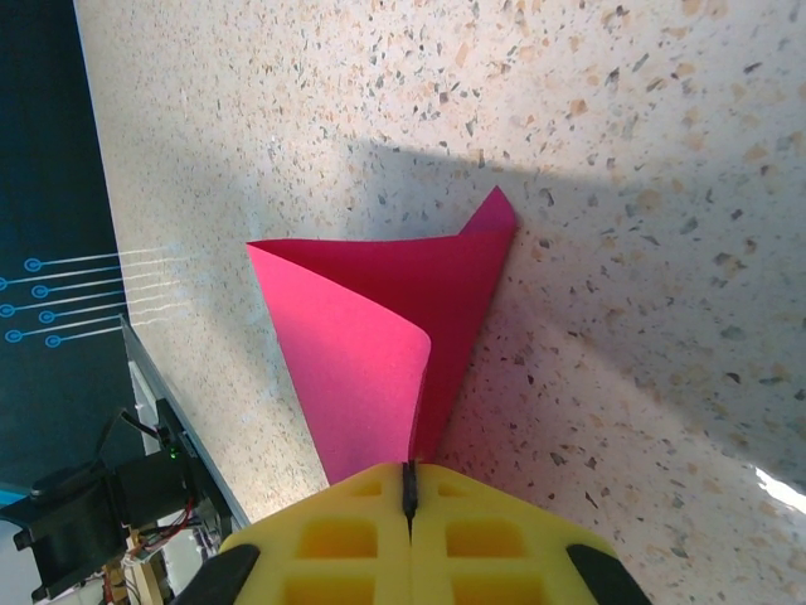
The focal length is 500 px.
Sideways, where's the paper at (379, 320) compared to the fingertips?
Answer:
8 mm to the left, approximately.
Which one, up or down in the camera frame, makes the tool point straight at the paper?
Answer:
The answer is up.
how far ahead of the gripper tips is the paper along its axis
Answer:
39 mm in the pointing direction.
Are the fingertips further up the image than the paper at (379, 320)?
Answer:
No.
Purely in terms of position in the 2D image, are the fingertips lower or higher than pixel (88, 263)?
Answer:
The fingertips are lower in the 2D image.
